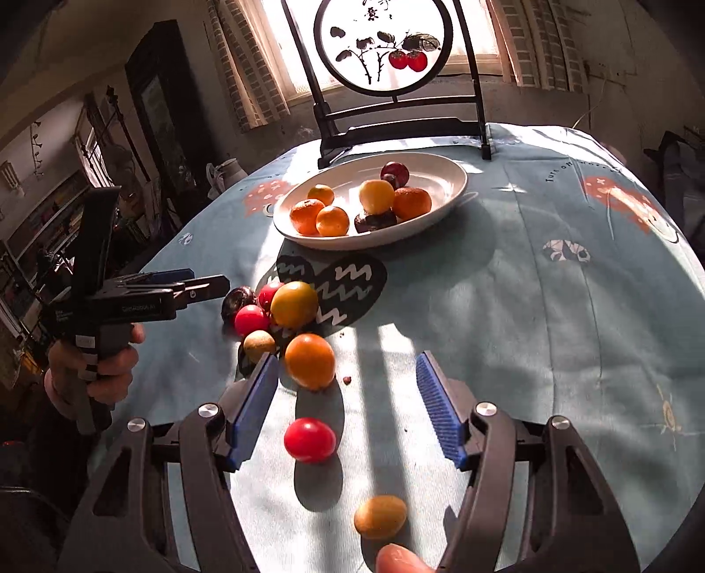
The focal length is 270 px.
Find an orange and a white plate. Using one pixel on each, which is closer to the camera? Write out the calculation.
Orange: at (331, 219), depth ~ 28.0 cm
White plate: at (434, 173), depth ~ 35.2 cm
Comparison: 28.0 < 35.2
Closer: orange
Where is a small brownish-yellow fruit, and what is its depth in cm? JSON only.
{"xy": [380, 518], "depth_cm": 9.4}
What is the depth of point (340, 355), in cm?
20.2
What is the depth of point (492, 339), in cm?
16.8
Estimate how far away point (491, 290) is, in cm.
19.8
